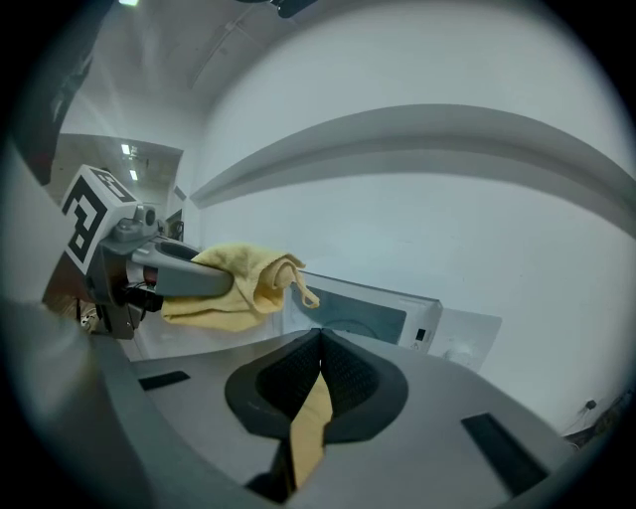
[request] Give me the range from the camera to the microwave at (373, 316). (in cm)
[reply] 51.0
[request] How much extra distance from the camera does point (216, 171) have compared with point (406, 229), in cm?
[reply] 46.2
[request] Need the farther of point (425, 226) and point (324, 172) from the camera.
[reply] point (324, 172)
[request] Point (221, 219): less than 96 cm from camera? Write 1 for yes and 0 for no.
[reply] 0
